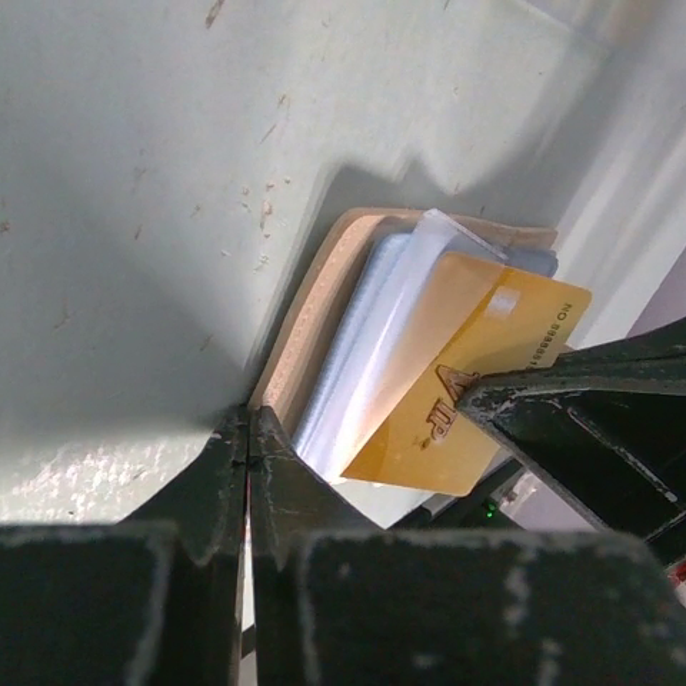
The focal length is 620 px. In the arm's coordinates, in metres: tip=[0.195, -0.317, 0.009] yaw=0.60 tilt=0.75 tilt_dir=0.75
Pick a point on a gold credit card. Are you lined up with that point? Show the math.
Gold credit card: at (430, 453)
Where the gripper would land if it went straight down: (240, 414)
Error right in the picture ≈ 0.063 m
Error up in the picture ≈ -0.050 m
Picture right, in the arm's axes = (cos(yaw), sin(yaw)) = (cos(0.60), sin(0.60)) = (0.825, 0.565)
Picture up, in the arm's axes = (-sin(yaw), cos(yaw)) = (-0.565, 0.825)
Move = error right · picture right + error up · picture up = 0.063 · (0.825, 0.565) + (-0.050) · (-0.565, 0.825) = (0.080, -0.006) m
New position = tip + move = (0.195, -0.317) + (0.080, -0.006) = (0.275, -0.323) m
Distance to move = √(0.080² + (-0.006)²) = 0.080 m
Lined up (within 0.02 m)? 0.080 ≥ 0.02, so no
